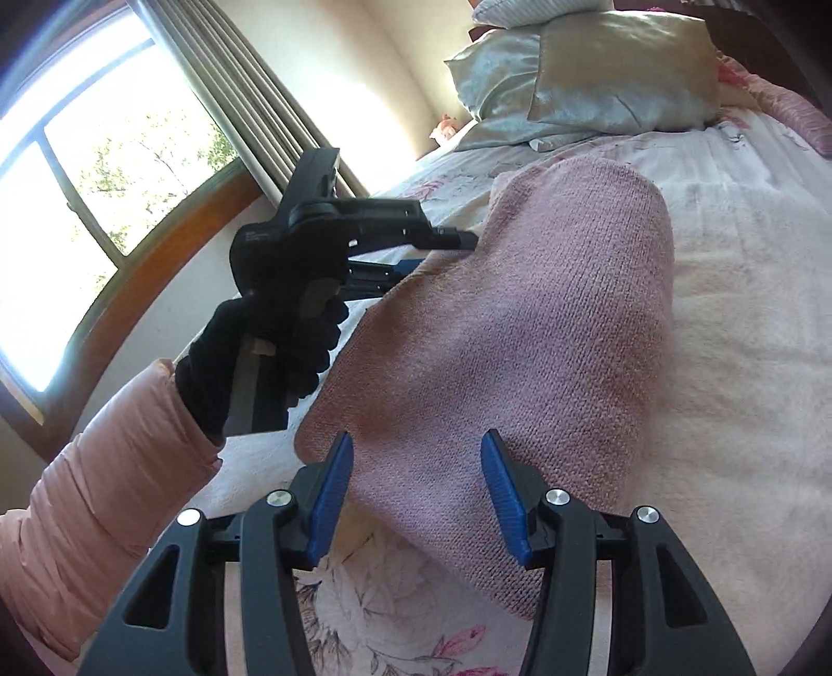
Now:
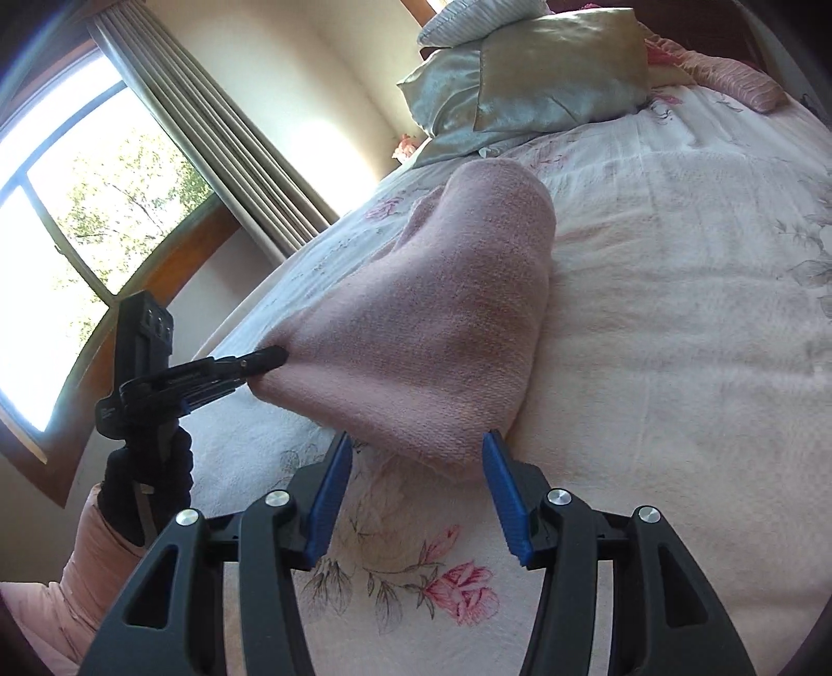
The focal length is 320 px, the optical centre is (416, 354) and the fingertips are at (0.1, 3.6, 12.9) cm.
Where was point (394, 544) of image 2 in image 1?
[406, 630]
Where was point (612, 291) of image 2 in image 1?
[701, 360]
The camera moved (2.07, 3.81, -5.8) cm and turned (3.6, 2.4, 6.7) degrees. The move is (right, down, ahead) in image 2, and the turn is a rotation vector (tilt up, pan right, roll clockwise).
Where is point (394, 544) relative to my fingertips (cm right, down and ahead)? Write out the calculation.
In image 1: (406, 630)
Lens distortion: too large to triangulate
Depth by eye ≈ 17.2 cm
Right of the camera ≈ -1.3 cm
Down from the camera ≈ 11.7 cm
Offset = (right, down, depth) - fingertips = (-1.3, 11.7, 17.2) - (0.1, 3.6, 12.9) = (-1.4, 8.1, 4.3) cm
Would the fingertips close on that exact spot? no
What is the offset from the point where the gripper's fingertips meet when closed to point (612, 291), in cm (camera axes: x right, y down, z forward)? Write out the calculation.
In image 1: (701, 360)
Lens distortion: too large to triangulate
Depth by eye ≈ 19.7 cm
Right of the camera ≈ 14.2 cm
Down from the camera ≈ -4.5 cm
Offset = (right, down, depth) - fingertips = (14.2, -4.5, 19.7) - (0.1, 3.6, 12.9) = (14.1, -8.1, 6.8) cm
Would the fingertips close on that exact spot? no
